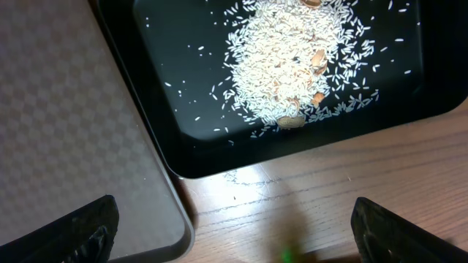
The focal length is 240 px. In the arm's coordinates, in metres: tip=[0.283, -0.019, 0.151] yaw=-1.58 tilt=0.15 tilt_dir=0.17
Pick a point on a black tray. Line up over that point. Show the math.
Black tray: at (156, 59)
Going straight down, the gripper lands at: (236, 119)
Error right in the picture ≈ -0.081 m
Error up in the picture ≈ 0.061 m
Picture right, in the arm's axes = (cos(yaw), sin(yaw)) = (cos(-1.58), sin(-1.58)) = (-0.009, -1.000)
Picture up, in the arm's axes = (-sin(yaw), cos(yaw)) = (1.000, -0.009)
Move = error right * picture right + error up * picture up = -0.081 * (-0.009, -1.000) + 0.061 * (1.000, -0.009) = (0.062, 0.080) m
New position = tip + move = (0.283, -0.019) + (0.062, 0.080) = (0.345, 0.061) m
Distance to move = sqrt(0.062^2 + 0.080^2) = 0.101 m
Already lined up (within 0.02 m)? 0.101 >= 0.02, so no
